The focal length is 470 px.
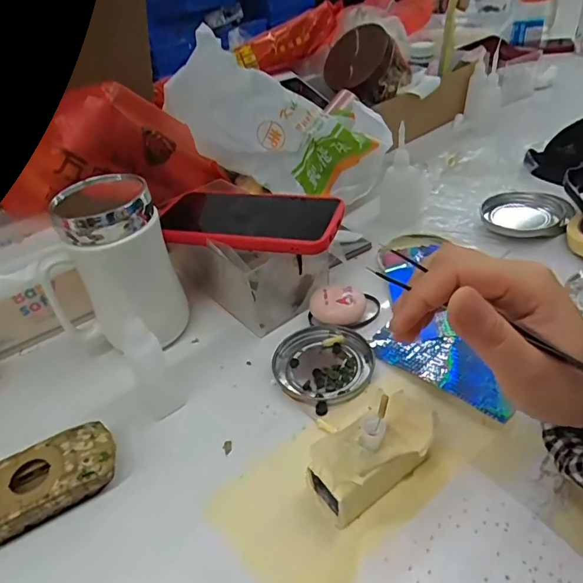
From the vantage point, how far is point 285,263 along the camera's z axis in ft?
1.35

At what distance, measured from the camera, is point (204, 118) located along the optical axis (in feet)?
1.61

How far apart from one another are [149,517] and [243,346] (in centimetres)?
15.8

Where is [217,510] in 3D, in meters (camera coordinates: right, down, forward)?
(-0.046, 0.136, 0.295)

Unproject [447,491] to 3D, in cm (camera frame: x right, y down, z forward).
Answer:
(9.5, 12.2, 28.8)

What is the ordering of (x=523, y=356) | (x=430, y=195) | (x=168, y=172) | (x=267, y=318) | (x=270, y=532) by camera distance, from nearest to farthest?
(x=523, y=356)
(x=270, y=532)
(x=267, y=318)
(x=168, y=172)
(x=430, y=195)

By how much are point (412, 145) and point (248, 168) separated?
33.2cm

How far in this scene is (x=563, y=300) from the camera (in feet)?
0.76

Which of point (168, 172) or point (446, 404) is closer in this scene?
point (446, 404)

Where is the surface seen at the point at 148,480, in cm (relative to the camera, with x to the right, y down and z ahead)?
(-9.4, 12.5, 31.2)

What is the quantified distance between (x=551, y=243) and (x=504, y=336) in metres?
0.34

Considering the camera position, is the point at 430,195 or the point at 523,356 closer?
the point at 523,356

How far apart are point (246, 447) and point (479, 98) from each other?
0.70m

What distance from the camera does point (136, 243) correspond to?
0.37m

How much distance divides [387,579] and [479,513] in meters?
0.07

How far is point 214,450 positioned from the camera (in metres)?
0.33

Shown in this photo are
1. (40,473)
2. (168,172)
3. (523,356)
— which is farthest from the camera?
(168,172)

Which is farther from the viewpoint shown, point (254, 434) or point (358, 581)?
point (254, 434)

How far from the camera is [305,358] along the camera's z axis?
39.1 centimetres

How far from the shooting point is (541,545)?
259mm

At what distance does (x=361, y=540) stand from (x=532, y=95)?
84.1 centimetres

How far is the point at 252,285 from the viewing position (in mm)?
402

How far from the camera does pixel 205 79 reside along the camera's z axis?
0.47 meters
